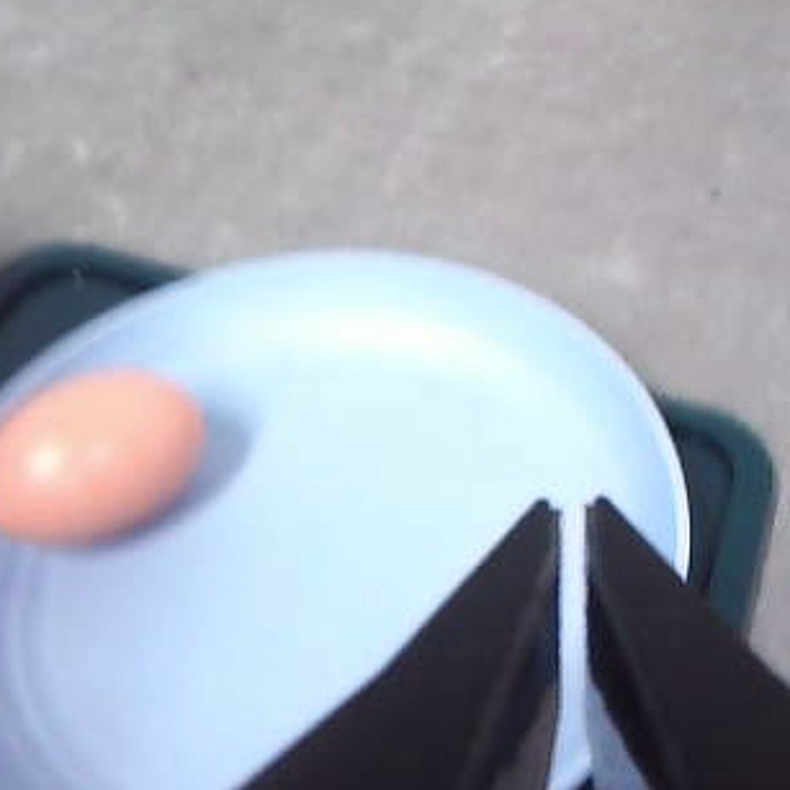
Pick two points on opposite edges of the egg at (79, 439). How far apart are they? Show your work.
True span ~ 4.2 cm
Endpoints: (54, 388), (125, 530)
Apparent span = sqrt((125 - 54)**2 + (530 - 388)**2) = 159 px
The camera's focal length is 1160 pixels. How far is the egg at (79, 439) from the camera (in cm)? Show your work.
Distance = focal length * true span / apparent span = 1160 * 4.2 / 159 = 30.6 cm
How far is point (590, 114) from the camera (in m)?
0.489
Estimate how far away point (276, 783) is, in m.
0.071
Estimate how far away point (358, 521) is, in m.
0.332
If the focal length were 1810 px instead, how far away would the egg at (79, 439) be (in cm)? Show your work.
Distance = focal length * true span / apparent span = 1810 * 4.2 / 159 = 47.8 cm
